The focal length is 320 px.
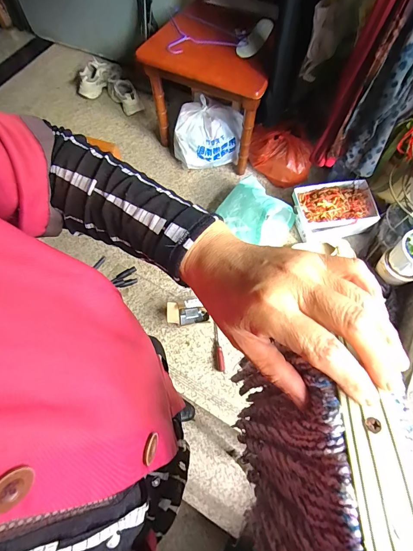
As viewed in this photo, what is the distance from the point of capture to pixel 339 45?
1.002 m

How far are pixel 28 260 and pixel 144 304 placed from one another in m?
0.994

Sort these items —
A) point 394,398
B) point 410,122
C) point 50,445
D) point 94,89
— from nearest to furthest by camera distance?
1. point 50,445
2. point 394,398
3. point 410,122
4. point 94,89

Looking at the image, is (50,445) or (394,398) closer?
(50,445)

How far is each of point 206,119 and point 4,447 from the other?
4.240 feet

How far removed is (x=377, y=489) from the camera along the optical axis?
0.173 m

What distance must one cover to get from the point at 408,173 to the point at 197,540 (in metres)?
1.411

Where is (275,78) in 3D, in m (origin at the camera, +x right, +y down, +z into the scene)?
(0.225, -0.645, 1.034)

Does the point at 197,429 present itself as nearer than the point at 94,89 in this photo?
Yes

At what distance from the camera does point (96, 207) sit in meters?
0.266

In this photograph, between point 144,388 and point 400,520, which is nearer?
point 400,520

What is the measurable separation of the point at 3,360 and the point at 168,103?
1.709m

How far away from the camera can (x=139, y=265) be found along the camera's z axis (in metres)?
1.225

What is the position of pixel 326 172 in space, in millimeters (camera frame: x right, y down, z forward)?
(499, -428, 1316)

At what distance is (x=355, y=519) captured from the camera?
16.8 cm

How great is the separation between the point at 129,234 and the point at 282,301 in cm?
14.3

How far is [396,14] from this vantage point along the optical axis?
26.13 inches

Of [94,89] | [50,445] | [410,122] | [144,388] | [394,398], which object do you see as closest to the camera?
[50,445]

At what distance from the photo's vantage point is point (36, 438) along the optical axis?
147mm

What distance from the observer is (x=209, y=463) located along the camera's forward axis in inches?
42.84

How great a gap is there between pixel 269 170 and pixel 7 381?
4.179 feet

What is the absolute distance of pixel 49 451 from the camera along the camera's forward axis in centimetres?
15.1

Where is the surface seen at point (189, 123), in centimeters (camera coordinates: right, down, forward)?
(-6.7, -60.9, 126.5)
